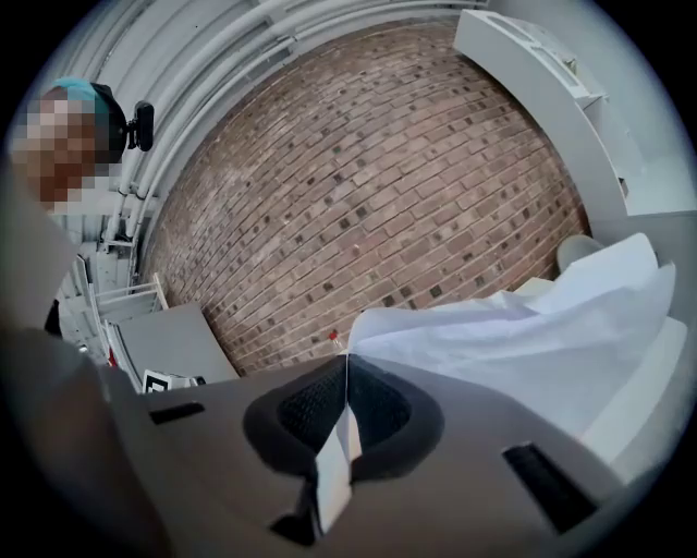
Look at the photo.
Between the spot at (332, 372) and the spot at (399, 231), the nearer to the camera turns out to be the spot at (332, 372).
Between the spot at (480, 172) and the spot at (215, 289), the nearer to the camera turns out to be the spot at (480, 172).
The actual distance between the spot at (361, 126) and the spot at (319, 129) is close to 190 mm.
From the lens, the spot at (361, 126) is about 559 mm away.
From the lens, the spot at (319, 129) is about 593 mm away.
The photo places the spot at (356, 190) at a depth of 603 mm.
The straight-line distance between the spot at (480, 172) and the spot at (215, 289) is 1466 mm.
